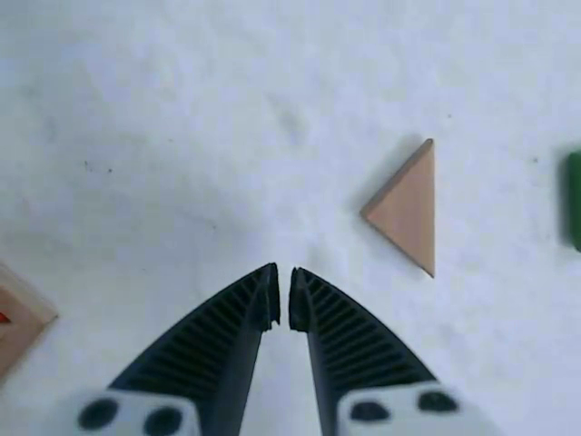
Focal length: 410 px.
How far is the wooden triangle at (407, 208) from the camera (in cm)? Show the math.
Actual span ≈ 2.4 cm
Opposite edges: (363, 208), (434, 208)
Span in pixels = 434 - 363 = 71 px
Distance from the camera = focal length * actual span / span in pixels = 410 * 2.4 / 71 = 13.9 cm
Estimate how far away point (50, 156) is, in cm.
14.9
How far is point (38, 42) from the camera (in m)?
0.139
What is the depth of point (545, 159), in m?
0.139
